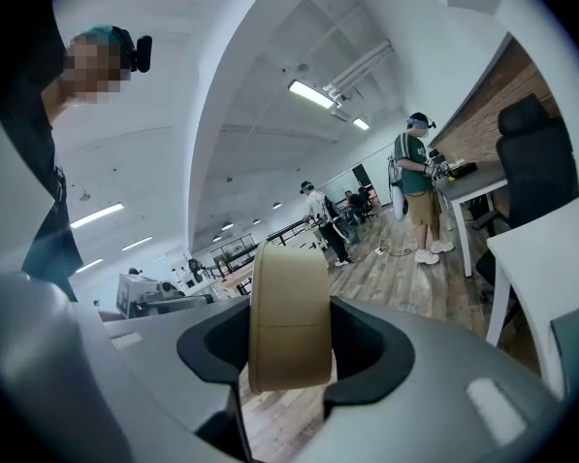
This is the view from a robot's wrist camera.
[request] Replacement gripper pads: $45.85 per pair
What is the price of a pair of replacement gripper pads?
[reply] A pair of replacement gripper pads costs $45.85.
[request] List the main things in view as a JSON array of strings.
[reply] ["cream-coloured object between black gripper jaws", "people wearing headgear", "black office chair", "tables", "ceiling lights", "brick wall", "wood-look floor"]
[request] Of the spot at pixel 395,115 and the spot at pixel 348,293, which one is farther from the camera?
[reply] the spot at pixel 395,115
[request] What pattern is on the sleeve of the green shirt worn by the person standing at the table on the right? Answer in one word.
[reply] Stripes
[request] What is the depth value of the point at pixel 290,319? A rough figure will do.
[reply] 0.1 metres
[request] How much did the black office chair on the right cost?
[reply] The photo doesn't show what the chair cost, so I can't tell.
[request] Camera-to-spot at pixel 221,229 range? A rough figure will do.
[reply] 5.7 metres
